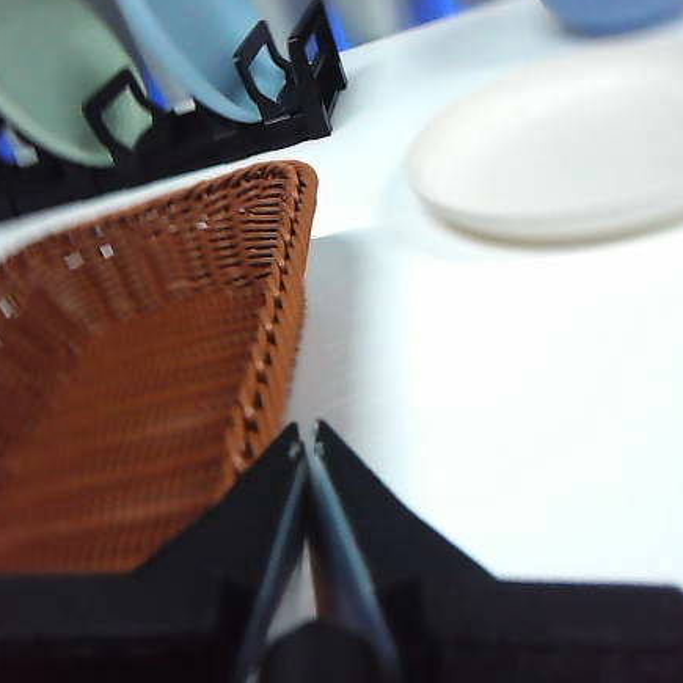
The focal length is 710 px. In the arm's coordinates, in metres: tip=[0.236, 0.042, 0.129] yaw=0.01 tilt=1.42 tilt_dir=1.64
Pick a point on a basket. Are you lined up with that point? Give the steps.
Basket: pixel (101, 391)
Spot straight below the gripper: below the picture
Gap right in the picture ≈ -0.149 m
Gap up in the picture ≈ 0.200 m
Picture right, in the arm's axes = (cos(yaw), sin(yaw)) = (cos(0.01), sin(0.01)) = (1.000, 0.010)
Picture up, in the arm's axes = (-sin(yaw), cos(yaw)) = (-0.010, 1.000)
Move = gap right · picture right + gap up · picture up = -0.149 · (1.000, 0.010) + 0.200 · (-0.010, 1.000) = (-0.151, 0.199) m
Goal = tip + move = (0.236, 0.042) + (-0.151, 0.199) = (0.085, 0.241) m
Length of the move = √((-0.151)² + 0.199²) = 0.250 m
Lined up (within 0.02 m)? 0.250 ≥ 0.02, so no
